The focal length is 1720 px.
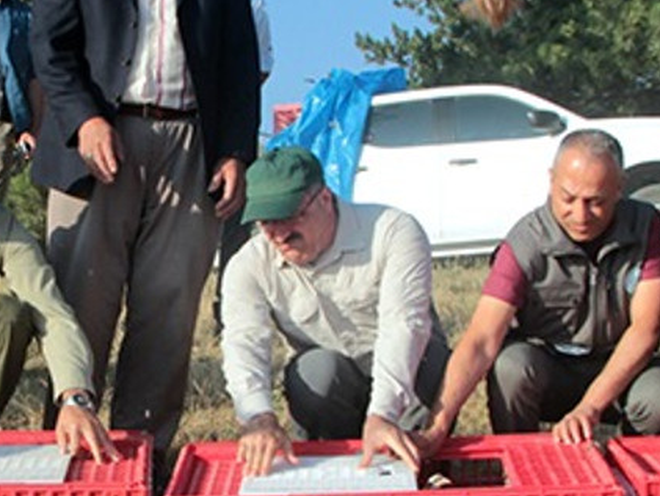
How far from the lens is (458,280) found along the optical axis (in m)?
12.1

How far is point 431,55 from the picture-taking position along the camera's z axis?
26086mm

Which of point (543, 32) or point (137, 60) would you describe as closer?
point (137, 60)

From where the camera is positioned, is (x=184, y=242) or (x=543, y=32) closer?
(x=184, y=242)

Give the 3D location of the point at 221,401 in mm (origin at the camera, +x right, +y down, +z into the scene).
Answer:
(-404, 569, 6459)

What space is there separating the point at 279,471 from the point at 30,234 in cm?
121

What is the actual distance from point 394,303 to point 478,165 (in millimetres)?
9571

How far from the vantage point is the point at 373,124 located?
14.4 m

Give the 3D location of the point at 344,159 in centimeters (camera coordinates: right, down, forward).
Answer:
(11, -73, 1428)

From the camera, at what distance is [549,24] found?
23.9m

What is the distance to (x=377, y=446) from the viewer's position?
400 centimetres

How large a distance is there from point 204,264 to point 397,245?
641 millimetres

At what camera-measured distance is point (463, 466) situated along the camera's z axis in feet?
14.0

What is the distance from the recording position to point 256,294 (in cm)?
461

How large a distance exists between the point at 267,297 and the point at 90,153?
63 centimetres

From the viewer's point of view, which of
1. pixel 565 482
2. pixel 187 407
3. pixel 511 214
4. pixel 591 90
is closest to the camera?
pixel 565 482

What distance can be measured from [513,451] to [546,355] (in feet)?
2.14

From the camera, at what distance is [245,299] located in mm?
4570

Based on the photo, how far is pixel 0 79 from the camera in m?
6.93

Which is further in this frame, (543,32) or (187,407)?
(543,32)

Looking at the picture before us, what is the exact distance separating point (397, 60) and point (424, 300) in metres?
22.7

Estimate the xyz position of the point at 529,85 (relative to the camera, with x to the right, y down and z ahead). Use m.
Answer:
(2.67, -2.21, 23.84)

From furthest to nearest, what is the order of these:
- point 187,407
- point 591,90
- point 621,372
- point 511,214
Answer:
1. point 591,90
2. point 511,214
3. point 187,407
4. point 621,372
